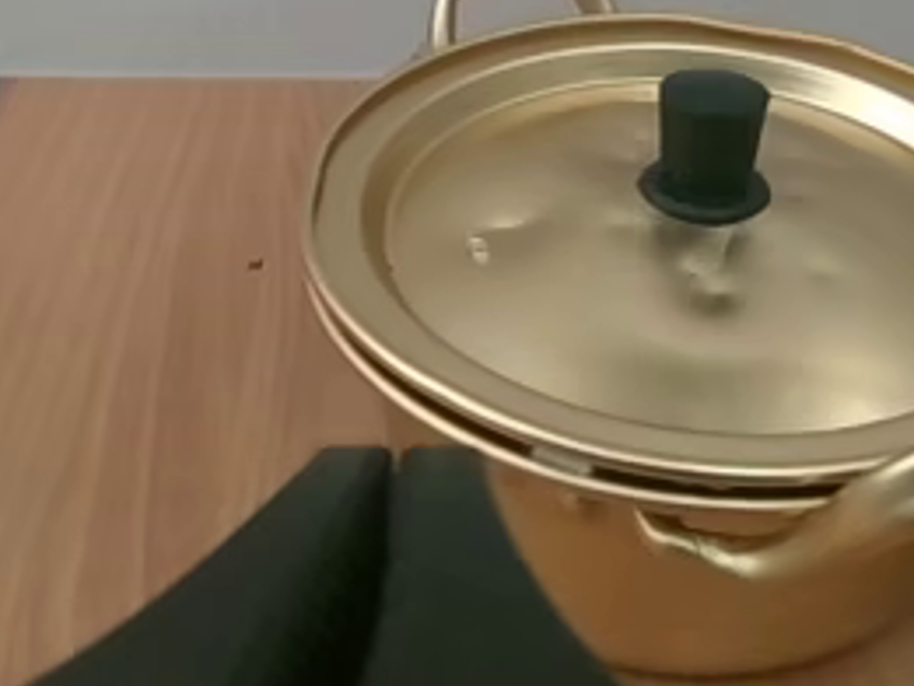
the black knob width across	20 mm
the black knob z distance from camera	278 mm
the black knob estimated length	32 mm
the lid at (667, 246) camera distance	273 mm
